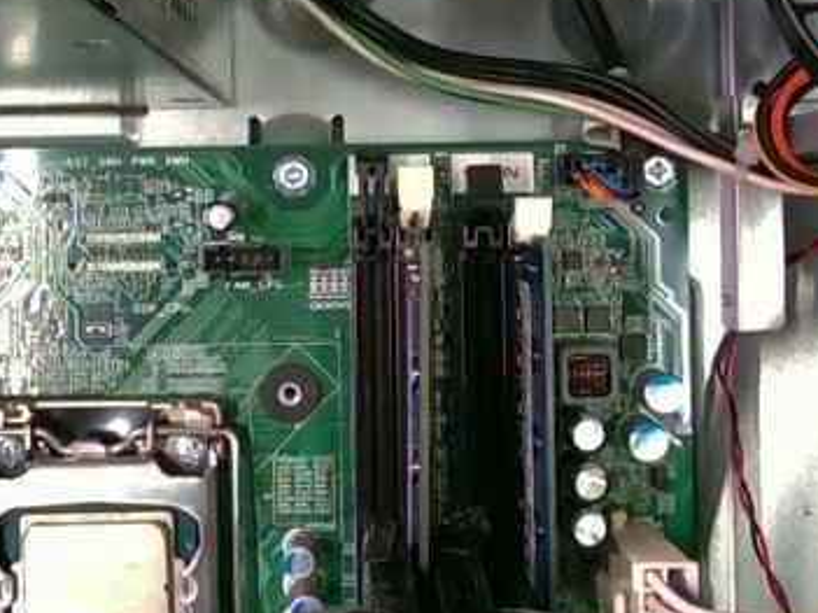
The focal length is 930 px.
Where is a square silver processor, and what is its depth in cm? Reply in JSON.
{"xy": [99, 579], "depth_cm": 17.8}
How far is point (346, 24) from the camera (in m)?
0.177
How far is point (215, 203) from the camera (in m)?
0.183
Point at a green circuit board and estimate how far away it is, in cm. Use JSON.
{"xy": [64, 276], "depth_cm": 18.5}
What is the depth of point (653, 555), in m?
0.163
